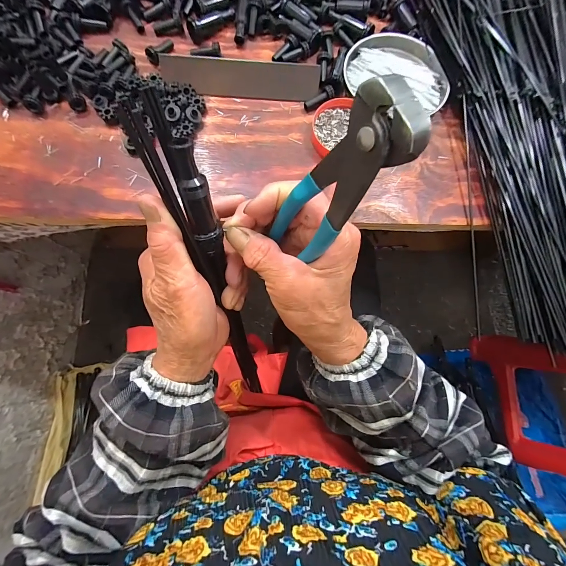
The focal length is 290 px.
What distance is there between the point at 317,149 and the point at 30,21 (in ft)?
1.288

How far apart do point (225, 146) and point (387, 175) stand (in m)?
0.199

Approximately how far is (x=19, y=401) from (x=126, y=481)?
857 mm

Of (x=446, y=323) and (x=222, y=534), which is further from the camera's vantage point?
(x=446, y=323)

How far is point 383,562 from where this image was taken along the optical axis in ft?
0.561

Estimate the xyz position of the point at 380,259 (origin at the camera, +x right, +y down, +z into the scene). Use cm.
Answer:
(39.6, -9.6, 117.8)

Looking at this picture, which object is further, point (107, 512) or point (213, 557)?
point (107, 512)

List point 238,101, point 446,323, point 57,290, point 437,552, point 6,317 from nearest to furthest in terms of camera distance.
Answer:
point 437,552, point 238,101, point 6,317, point 57,290, point 446,323

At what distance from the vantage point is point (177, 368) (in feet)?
0.690

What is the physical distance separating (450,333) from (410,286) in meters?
0.226

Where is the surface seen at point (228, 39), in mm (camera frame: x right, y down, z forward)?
(-73, -324, 384)

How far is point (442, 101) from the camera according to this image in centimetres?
36.6

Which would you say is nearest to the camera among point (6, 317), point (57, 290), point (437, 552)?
point (437, 552)

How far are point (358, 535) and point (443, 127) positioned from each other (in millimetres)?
436

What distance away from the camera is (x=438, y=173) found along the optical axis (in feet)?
1.168

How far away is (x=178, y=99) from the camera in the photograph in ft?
1.110

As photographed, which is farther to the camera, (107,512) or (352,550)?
(107,512)

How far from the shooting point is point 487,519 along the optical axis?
0.195 metres

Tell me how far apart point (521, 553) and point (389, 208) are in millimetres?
302

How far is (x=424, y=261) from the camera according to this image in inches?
44.83

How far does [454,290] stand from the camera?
110.8 centimetres

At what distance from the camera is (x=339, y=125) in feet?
1.175

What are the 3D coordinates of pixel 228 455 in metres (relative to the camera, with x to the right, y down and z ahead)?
(-0.057, 0.181, 0.303)
